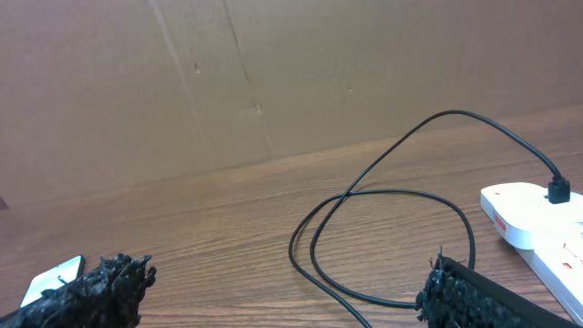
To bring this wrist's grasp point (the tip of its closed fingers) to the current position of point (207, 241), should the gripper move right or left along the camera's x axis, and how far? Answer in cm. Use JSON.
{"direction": "left", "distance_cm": 12.4}

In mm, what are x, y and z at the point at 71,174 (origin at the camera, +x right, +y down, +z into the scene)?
(-573, 31, 771)

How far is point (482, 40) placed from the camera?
20.25 inches

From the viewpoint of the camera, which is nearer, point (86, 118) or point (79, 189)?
point (86, 118)

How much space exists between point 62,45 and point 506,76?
88.3 centimetres

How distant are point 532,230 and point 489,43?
1.302 ft

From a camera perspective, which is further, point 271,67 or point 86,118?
point 86,118

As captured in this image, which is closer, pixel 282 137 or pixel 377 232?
pixel 377 232

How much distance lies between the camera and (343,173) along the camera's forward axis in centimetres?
52.8

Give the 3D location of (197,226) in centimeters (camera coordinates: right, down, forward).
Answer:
(-15.5, 10.8, 49.8)

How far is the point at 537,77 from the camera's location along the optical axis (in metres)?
0.53

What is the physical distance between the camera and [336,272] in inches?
13.10

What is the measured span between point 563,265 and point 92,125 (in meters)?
0.85

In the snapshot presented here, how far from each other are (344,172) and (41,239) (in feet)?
2.10

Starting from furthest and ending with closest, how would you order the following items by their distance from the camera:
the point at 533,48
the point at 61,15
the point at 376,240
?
the point at 61,15 → the point at 533,48 → the point at 376,240

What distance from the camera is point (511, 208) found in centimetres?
28.8

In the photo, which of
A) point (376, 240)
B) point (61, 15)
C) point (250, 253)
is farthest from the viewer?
point (61, 15)

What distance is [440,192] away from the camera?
1.348ft

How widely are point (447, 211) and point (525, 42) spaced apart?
0.37 meters

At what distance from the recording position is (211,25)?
1.850ft

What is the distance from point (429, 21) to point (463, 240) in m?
0.39

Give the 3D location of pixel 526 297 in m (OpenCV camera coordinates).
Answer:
(0.206, 0.117, 0.254)

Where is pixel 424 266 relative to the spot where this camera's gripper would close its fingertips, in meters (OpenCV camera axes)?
(0.144, 0.075, 0.215)

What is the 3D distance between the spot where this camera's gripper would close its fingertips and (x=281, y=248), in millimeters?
311

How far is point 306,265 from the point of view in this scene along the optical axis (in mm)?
355

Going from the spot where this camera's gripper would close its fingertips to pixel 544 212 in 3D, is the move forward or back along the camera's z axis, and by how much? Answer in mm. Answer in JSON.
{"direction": "forward", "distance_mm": 165}

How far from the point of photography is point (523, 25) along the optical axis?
49.6 cm
